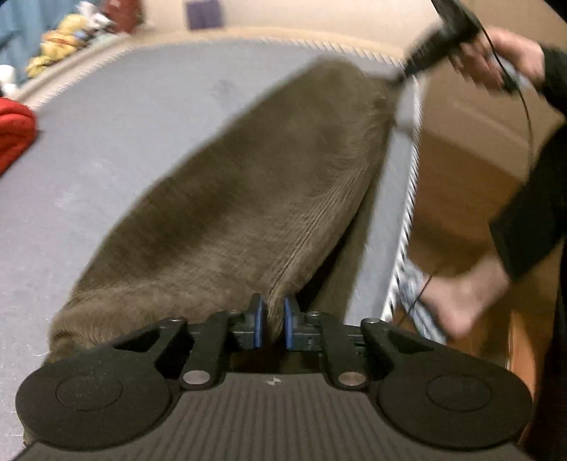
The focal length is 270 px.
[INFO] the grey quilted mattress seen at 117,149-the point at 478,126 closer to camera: the grey quilted mattress seen at 117,149
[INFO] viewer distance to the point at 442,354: 6.4 centimetres
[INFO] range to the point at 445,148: 113.7 centimetres
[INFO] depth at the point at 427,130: 123.1 centimetres
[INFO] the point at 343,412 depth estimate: 5.0 centimetres
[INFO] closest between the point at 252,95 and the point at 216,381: the point at 216,381
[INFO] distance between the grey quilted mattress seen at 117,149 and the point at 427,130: 147.8 centimetres
